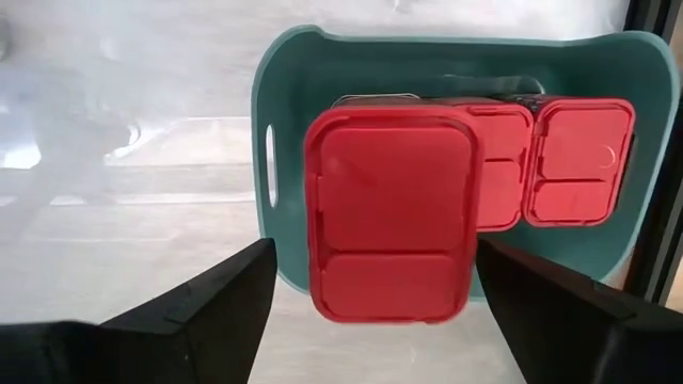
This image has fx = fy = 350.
nearest to cam (the spot at pixel [565, 248]|the spot at pixel [245, 117]) = the spot at pixel [565, 248]
camera proximity the spot at pixel [37, 178] vs the spot at pixel [614, 121] = the spot at pixel [614, 121]
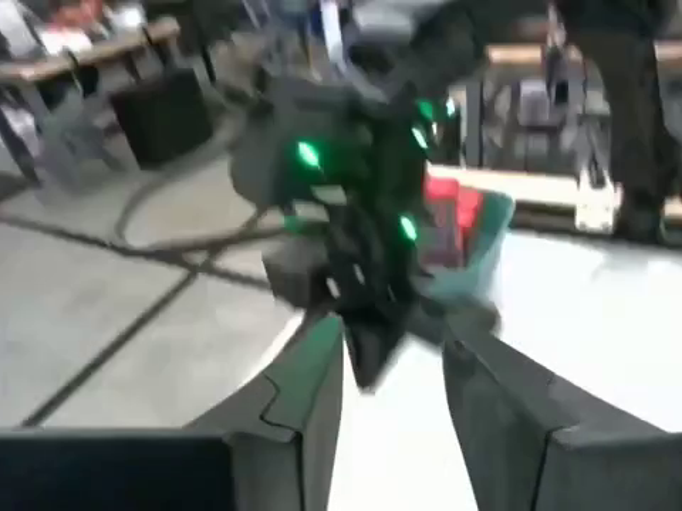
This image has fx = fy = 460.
nearest to cam (the spot at pixel [426, 392]|the spot at pixel [98, 376]) = the spot at pixel [426, 392]
camera proximity the spot at pixel [61, 95] vs the spot at pixel [218, 376] = the spot at pixel [218, 376]
